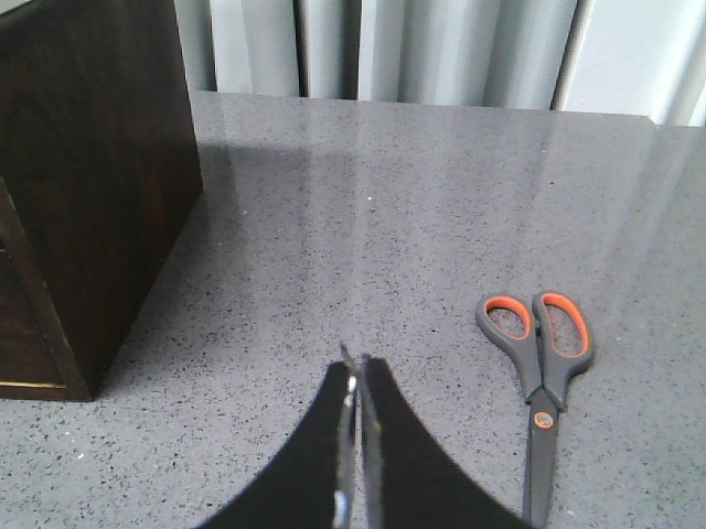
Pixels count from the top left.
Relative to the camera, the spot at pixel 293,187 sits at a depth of 53.6 centimetres.
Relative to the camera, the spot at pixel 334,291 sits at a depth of 41.5 centimetres.
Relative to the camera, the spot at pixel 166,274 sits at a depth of 42.3 centimetres.
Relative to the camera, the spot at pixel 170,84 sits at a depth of 42.2 centimetres.
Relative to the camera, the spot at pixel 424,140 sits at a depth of 62.9 centimetres.
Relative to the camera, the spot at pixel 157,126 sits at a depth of 40.1 centimetres.
